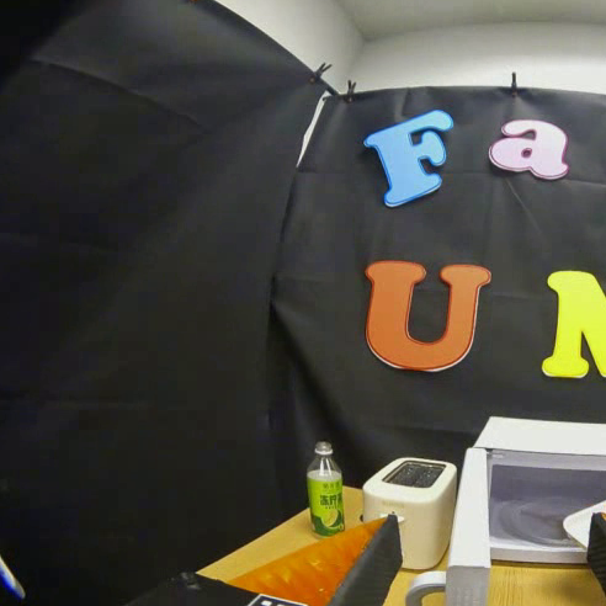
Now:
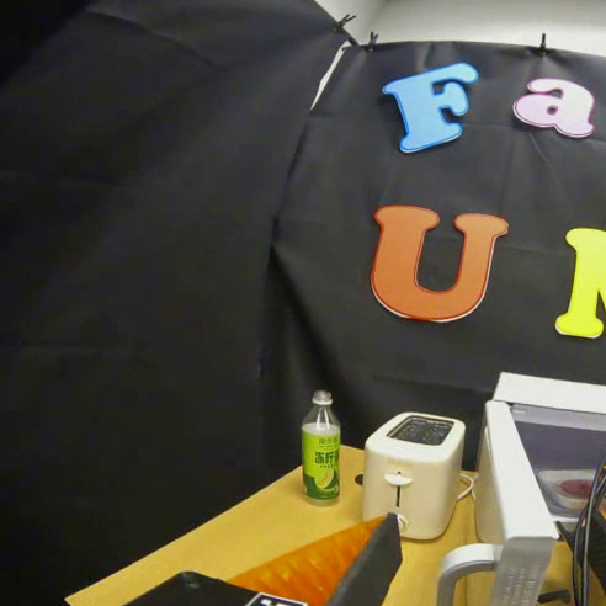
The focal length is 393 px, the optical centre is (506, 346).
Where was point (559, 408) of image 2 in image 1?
[536, 451]
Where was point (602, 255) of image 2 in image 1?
[584, 296]
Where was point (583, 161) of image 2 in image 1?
[559, 203]
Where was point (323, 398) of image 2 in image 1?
[324, 448]
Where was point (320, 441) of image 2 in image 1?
[324, 486]
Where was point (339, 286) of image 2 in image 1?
[336, 341]
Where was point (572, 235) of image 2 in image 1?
[553, 279]
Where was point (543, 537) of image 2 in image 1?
[479, 573]
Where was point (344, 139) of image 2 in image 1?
[331, 195]
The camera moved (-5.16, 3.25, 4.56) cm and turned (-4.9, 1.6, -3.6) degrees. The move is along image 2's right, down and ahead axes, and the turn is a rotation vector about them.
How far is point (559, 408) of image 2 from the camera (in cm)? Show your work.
Match in image 1: (536, 451)
Lens distortion: too large to triangulate
Estimated depth ≈ 51.0 cm
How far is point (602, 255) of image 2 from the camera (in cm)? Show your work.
Match in image 1: (584, 296)
Lens distortion: too large to triangulate
Estimated depth ≈ 87.0 cm
